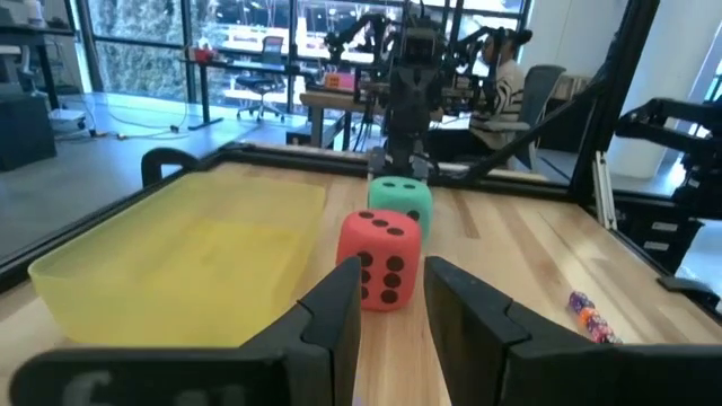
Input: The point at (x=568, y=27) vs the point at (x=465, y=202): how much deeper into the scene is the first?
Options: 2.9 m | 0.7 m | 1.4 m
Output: 2.9 m
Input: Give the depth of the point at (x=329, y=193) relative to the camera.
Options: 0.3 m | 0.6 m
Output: 0.6 m
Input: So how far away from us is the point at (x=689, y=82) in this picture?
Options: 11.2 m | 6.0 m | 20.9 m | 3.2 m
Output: 3.2 m
